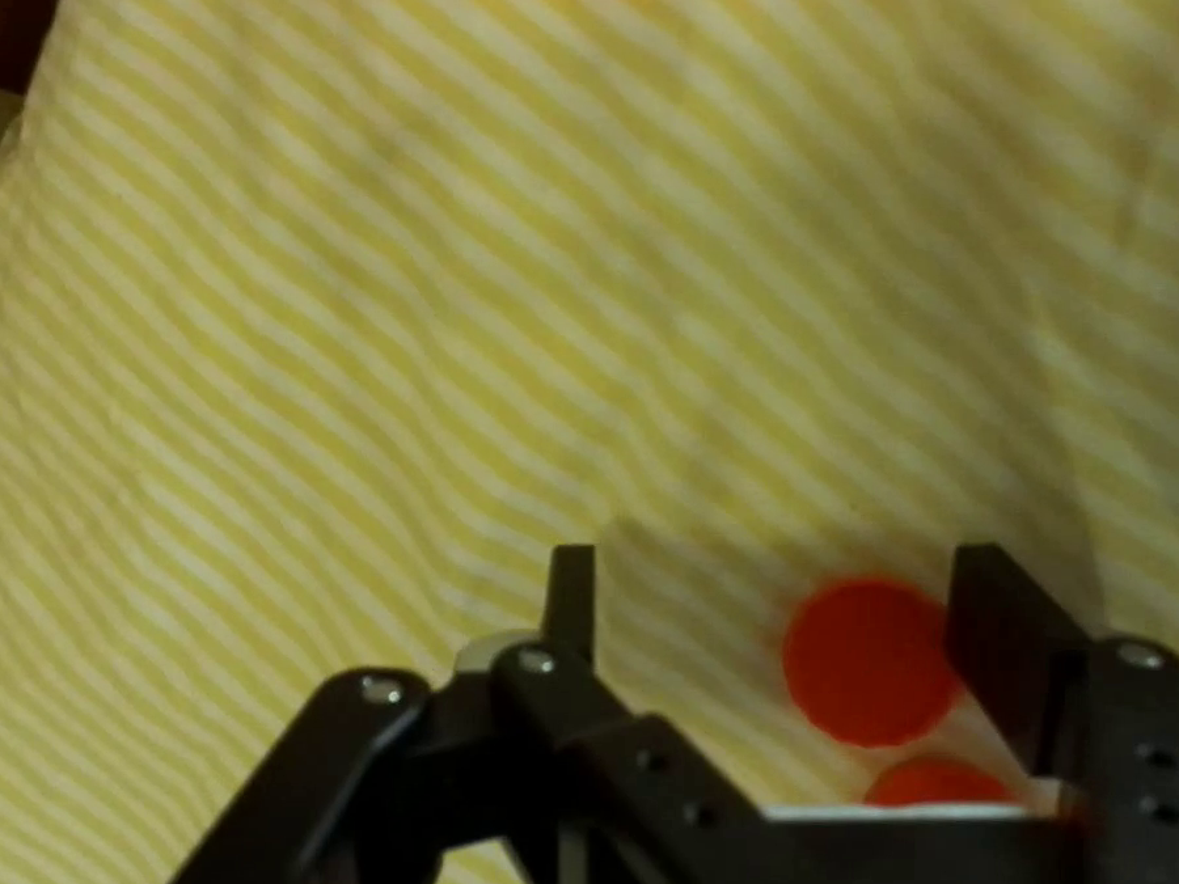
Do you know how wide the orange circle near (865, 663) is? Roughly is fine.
~3 centimeters
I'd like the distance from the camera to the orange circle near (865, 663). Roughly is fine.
~17 centimeters
